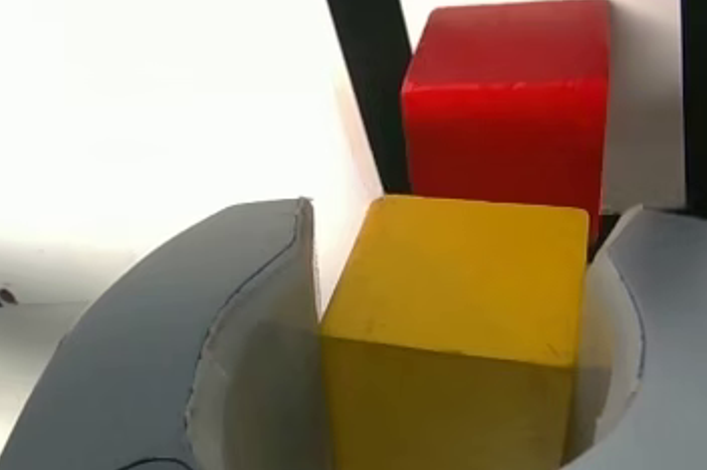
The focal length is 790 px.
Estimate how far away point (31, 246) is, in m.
0.285
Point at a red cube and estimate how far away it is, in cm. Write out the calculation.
Position in the image: (507, 79)
Edges: (402, 111), (604, 116)
Size in pixels = √((604 - 402)² + (116 - 111)²) = 202 px
Actual size ≈ 4.0 cm
Distance from the camera = focal length · actual size / size in pixels = 790 · 4.0 / 202 = 15.6 cm
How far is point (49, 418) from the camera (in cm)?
8.2
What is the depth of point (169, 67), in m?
0.218
